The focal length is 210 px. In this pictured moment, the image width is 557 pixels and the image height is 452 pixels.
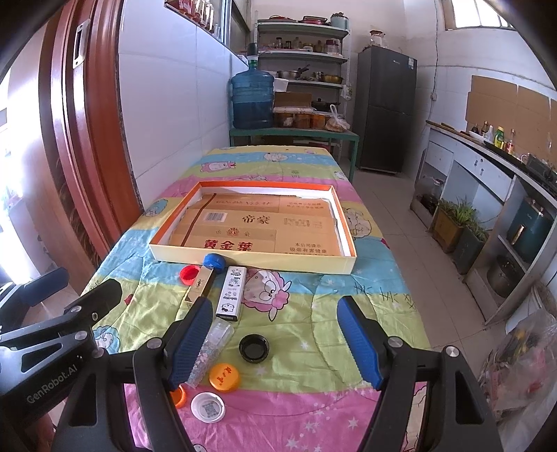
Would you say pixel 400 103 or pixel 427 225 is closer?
pixel 427 225

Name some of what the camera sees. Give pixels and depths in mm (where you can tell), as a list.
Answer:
- clear glittery tube (210, 351)
- shallow box (250, 257): 277 mm

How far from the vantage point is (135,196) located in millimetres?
394

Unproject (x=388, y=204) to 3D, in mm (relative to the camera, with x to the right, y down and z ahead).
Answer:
(934, -314, 1582)

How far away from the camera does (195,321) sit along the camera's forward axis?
0.09m

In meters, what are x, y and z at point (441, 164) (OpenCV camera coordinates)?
(1.139, -0.541, 1.069)

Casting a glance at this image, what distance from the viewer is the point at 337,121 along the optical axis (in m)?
1.16

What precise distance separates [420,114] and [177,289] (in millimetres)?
2730

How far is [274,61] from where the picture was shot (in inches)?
70.99

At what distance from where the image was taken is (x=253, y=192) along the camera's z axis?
462 mm

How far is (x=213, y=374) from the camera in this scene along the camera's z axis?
16.8 cm

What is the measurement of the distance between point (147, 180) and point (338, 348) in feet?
1.69

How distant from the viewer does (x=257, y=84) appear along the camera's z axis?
102.5 centimetres

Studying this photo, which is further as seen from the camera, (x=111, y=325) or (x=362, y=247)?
(x=362, y=247)

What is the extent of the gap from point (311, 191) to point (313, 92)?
2.29 meters

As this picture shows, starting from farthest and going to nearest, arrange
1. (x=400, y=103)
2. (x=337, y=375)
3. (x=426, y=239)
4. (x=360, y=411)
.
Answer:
(x=400, y=103) > (x=426, y=239) > (x=337, y=375) > (x=360, y=411)

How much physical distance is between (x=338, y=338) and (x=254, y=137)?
6.673 feet

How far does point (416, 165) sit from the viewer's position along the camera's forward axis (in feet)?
6.46
